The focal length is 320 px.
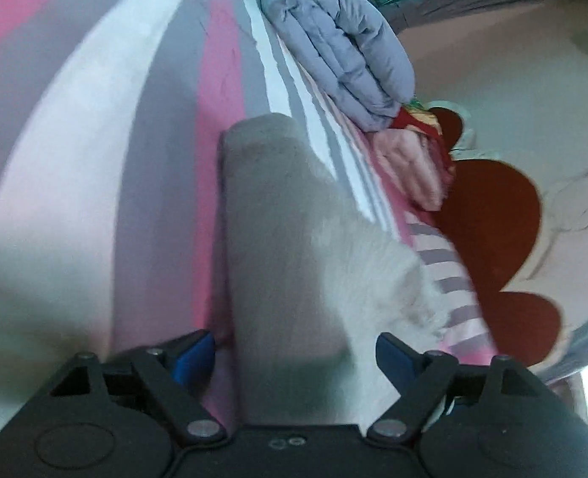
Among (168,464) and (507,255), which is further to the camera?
(507,255)

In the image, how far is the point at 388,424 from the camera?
58 millimetres

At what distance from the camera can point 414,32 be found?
1512mm

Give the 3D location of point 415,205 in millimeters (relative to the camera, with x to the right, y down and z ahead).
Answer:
(490, -139, 1203)

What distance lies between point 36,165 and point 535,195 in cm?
147.3

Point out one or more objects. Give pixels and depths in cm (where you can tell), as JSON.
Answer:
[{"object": "dark red rug", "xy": [496, 213], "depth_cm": 113.1}, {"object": "grey fleece pants", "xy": [275, 238]}, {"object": "folded lavender quilt", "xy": [343, 56], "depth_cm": 71.1}, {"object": "pink folded cloth", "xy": [411, 166], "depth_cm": 102.0}]

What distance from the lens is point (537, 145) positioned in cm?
112.7

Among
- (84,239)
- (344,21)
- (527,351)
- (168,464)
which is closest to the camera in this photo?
(168,464)

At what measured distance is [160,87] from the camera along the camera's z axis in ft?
0.535

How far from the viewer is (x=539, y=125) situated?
1.133 m

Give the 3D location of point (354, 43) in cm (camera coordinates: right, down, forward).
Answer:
(15.6, -52.2, 70.8)

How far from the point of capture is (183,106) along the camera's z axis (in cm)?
17.7

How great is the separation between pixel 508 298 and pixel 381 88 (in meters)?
0.916

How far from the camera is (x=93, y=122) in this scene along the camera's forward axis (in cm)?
11.1

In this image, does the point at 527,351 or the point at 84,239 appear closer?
the point at 84,239

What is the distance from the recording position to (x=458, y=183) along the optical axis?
1.264 metres

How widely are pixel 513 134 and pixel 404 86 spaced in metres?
0.864

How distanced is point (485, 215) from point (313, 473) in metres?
1.381
